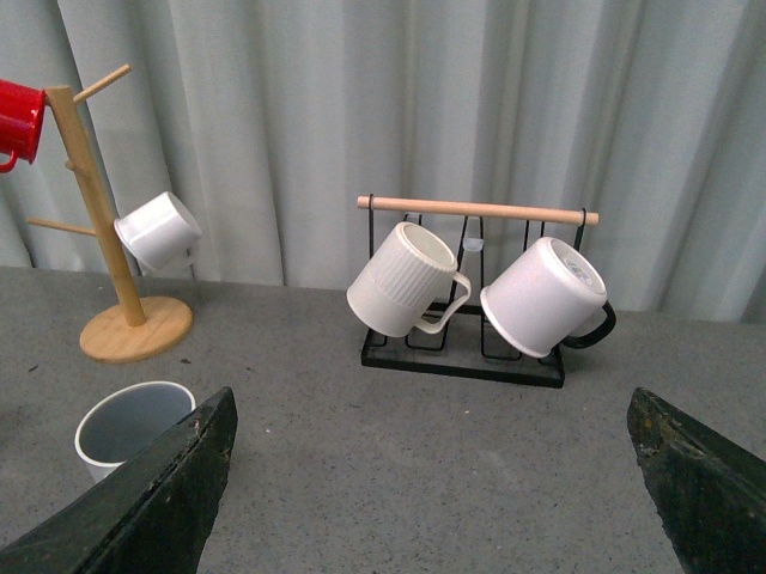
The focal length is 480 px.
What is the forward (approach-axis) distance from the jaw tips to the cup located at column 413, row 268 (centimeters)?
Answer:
33.0 cm
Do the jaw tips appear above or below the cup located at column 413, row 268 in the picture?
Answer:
below
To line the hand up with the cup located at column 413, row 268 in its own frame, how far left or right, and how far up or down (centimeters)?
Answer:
right by 1.9 cm, down by 13.8 cm
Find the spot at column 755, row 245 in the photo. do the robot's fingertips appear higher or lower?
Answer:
lower
